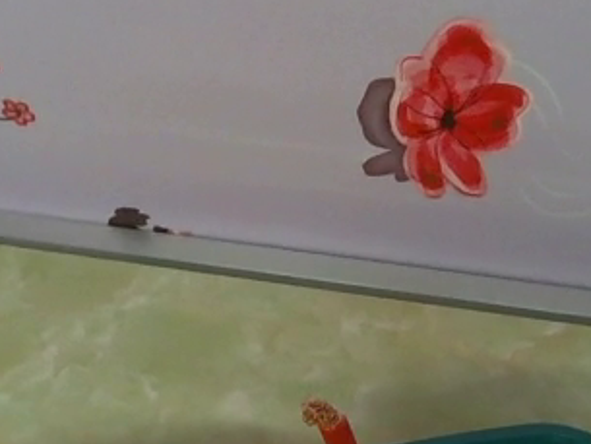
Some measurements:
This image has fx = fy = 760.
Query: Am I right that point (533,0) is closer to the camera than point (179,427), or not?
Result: yes
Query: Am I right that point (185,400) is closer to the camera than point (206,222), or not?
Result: yes
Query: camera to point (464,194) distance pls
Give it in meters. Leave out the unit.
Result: 0.441
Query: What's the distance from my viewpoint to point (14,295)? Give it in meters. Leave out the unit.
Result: 0.476
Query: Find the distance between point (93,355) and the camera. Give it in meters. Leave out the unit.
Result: 0.446
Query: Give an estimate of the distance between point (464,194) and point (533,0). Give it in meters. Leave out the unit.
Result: 0.132
